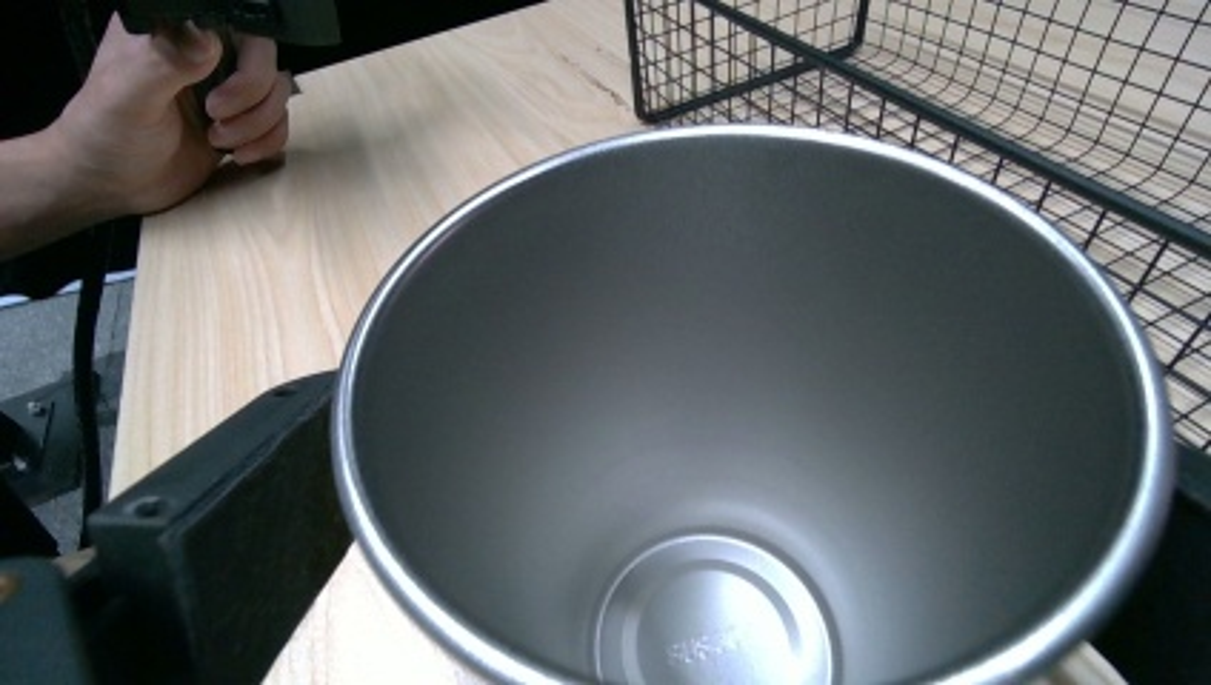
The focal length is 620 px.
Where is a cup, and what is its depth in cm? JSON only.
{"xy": [744, 429], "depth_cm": 12.7}
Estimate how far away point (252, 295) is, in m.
0.271
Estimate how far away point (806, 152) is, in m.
0.082
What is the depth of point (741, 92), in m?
0.342
